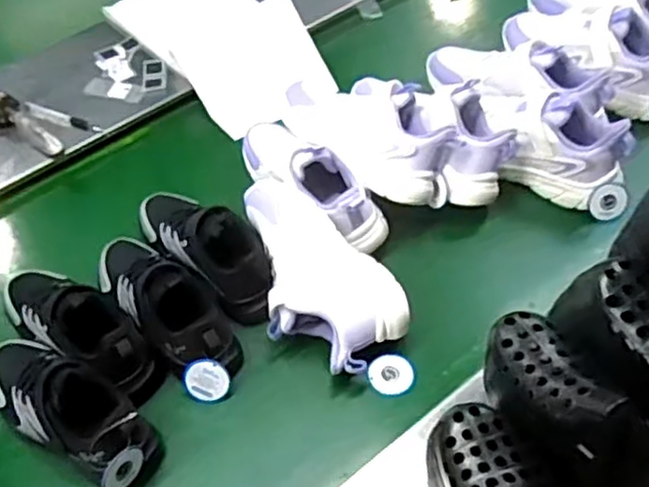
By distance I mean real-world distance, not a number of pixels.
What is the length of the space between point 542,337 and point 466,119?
375mm

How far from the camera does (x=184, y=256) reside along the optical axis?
0.775 metres

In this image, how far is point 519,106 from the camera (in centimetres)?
86.9

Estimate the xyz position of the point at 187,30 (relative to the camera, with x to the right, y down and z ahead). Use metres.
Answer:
(-0.203, -0.317, 1.027)

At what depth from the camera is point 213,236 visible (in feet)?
2.393

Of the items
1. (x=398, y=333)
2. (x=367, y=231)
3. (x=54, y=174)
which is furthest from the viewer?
(x=54, y=174)

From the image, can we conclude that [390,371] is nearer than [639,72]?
Yes

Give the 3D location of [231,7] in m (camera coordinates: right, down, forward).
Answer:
(-0.142, -0.361, 1.059)

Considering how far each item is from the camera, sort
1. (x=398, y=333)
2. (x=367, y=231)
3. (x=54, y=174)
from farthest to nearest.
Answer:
(x=54, y=174)
(x=367, y=231)
(x=398, y=333)

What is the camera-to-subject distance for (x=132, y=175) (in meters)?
0.946

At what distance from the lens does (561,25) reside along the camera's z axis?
39.76 inches

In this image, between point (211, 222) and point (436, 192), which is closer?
point (211, 222)

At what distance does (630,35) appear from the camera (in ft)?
3.140

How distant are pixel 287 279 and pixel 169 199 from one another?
206mm

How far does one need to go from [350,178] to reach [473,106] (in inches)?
7.11

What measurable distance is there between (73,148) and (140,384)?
0.374m

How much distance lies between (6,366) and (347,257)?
1.217ft

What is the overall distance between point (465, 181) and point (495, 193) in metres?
0.040

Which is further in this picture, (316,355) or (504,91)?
(504,91)

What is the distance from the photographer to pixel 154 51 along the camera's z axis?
1023mm

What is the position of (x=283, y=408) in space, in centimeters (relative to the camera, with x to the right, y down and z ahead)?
(-4.4, 17.4, 73.4)

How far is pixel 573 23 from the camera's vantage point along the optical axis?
3.225 ft

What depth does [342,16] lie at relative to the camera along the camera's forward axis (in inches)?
43.36
